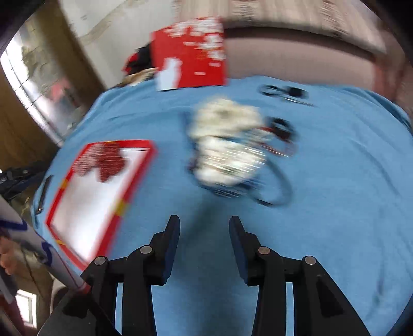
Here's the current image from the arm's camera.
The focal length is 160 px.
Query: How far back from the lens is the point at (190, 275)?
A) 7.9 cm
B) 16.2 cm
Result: B
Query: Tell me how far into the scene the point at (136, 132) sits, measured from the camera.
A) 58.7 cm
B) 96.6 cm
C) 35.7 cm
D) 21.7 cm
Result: C
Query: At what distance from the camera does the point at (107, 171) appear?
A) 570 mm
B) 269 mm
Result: B
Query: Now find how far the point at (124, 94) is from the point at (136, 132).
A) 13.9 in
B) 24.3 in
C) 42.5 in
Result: A
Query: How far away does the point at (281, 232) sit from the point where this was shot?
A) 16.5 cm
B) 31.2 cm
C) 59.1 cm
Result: A
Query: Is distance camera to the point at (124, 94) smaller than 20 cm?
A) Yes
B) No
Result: B
